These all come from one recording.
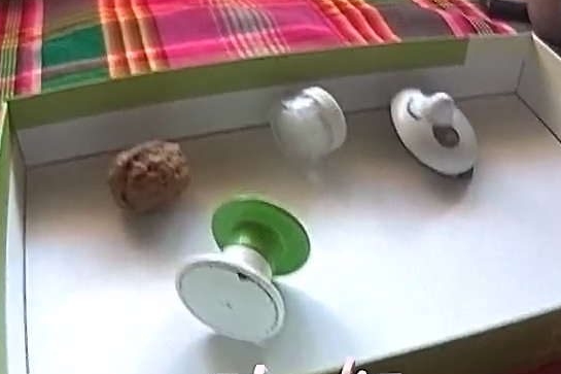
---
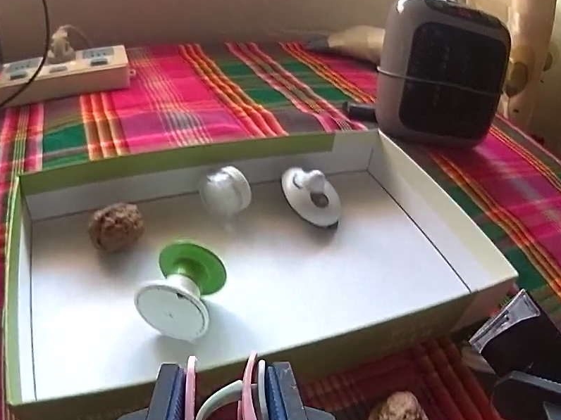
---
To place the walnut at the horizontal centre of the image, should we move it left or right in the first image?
right

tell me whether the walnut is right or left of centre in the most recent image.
left

